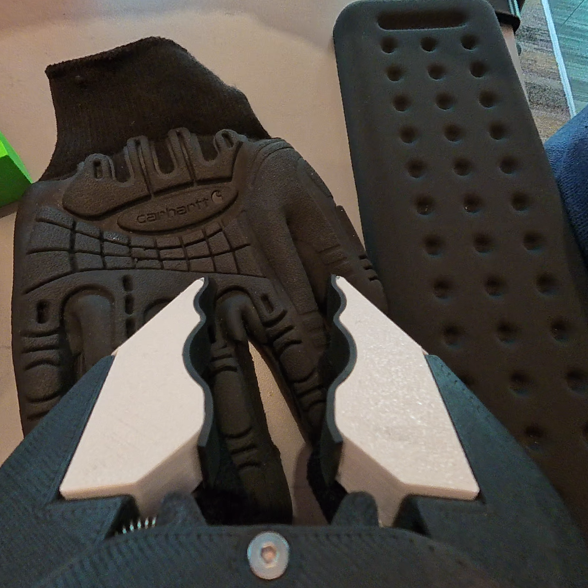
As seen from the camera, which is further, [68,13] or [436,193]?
[68,13]

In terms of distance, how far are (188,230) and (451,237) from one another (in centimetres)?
12.2

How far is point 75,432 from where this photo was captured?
0.218 feet

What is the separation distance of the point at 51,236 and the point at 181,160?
2.52 inches

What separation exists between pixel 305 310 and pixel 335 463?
0.241 feet

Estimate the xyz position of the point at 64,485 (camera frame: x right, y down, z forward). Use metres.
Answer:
(-0.042, 0.035, 0.057)

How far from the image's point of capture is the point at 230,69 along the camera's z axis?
211mm

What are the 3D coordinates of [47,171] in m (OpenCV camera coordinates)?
(-0.113, -0.055, 0.153)

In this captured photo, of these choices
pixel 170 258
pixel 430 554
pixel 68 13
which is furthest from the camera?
pixel 68 13

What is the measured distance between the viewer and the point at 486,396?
0.143m

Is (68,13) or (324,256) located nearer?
(324,256)

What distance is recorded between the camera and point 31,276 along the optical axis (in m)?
0.121

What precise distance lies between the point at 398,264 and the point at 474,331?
0.043m

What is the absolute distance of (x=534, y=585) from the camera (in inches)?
1.93

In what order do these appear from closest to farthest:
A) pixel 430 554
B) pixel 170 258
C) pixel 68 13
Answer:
pixel 430 554 < pixel 170 258 < pixel 68 13

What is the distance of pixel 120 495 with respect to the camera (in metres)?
0.056

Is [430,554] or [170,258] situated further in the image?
[170,258]

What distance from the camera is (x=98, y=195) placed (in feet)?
0.466

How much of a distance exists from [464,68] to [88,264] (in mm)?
223

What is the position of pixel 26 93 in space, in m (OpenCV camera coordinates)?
(-0.140, -0.103, 0.177)

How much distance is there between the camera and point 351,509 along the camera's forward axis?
0.056 meters

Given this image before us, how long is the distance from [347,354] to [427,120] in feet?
0.510

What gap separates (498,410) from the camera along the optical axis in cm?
14.2
